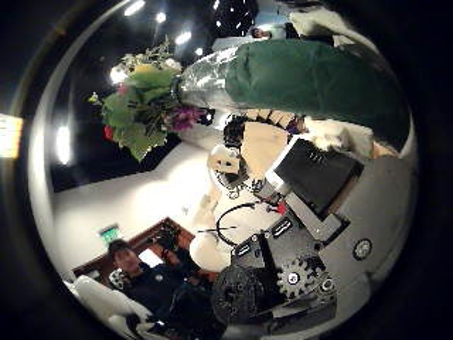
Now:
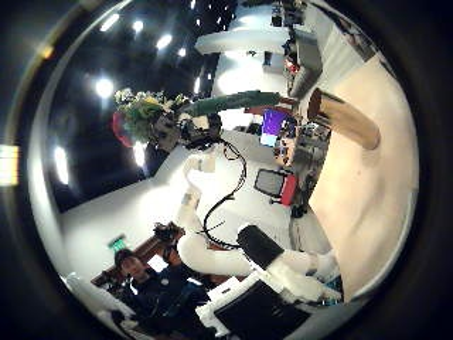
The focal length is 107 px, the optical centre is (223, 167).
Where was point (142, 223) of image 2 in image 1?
[136, 215]
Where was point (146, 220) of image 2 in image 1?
[141, 213]
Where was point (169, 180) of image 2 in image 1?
[168, 176]
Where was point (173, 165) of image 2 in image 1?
[173, 162]
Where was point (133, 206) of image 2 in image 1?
[130, 197]
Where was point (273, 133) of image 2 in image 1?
hidden
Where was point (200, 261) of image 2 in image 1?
[211, 261]
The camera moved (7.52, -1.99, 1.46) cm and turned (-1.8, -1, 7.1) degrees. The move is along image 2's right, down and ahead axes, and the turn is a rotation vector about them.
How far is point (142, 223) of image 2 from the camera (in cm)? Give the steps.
In image 1: (136, 215)
Lens distortion: too large to triangulate
Depth by eye ≈ 135.3 cm
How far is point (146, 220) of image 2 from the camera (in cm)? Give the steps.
In image 1: (141, 213)
Lens distortion: too large to triangulate
Depth by eye ≈ 142.8 cm
